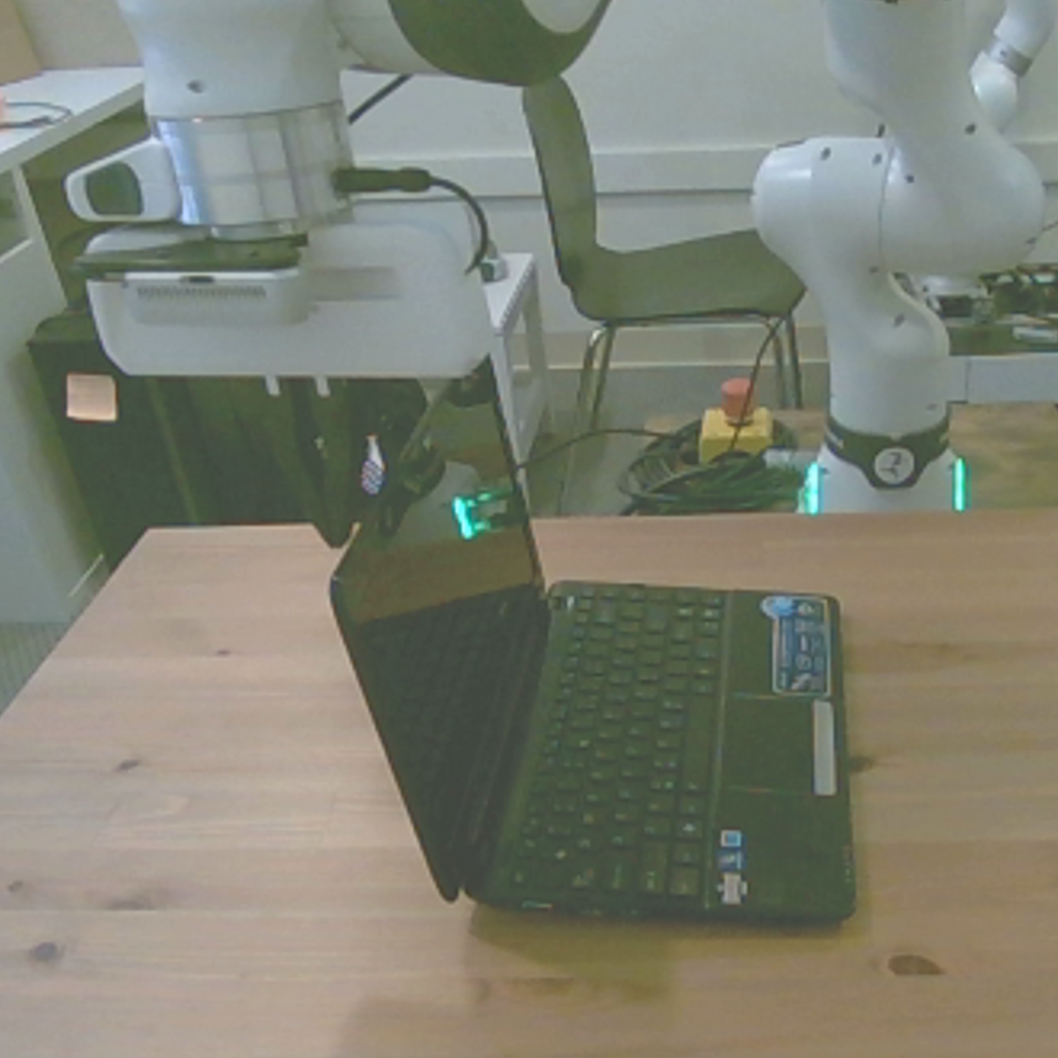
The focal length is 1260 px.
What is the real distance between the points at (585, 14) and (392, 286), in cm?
15.1
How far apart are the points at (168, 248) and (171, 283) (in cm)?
2.0
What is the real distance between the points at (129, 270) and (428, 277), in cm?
15.7
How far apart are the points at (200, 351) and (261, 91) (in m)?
0.141
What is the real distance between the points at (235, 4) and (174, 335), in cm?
16.8
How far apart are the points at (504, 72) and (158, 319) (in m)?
0.217
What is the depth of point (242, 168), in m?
0.556
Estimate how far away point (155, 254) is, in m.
0.610
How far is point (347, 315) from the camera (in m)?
0.605
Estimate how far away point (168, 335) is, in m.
0.629
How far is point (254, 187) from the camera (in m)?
0.561
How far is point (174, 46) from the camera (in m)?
0.536
